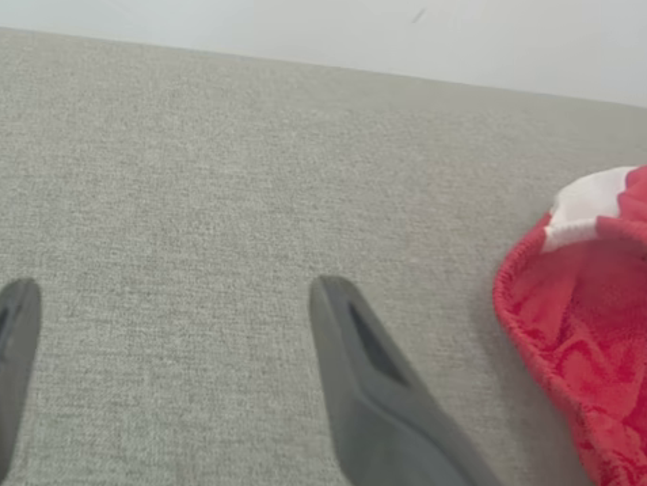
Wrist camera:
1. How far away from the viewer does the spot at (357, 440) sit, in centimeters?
~8.8 centimetres
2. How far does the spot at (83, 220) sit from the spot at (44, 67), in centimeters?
~15.6 centimetres
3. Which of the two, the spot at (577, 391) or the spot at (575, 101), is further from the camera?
the spot at (575, 101)
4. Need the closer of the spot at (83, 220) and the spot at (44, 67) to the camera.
the spot at (83, 220)
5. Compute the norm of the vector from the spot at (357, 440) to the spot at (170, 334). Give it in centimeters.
~13.9 centimetres
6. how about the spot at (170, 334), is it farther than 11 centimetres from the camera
yes
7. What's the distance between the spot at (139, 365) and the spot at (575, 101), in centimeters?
~39.9 centimetres
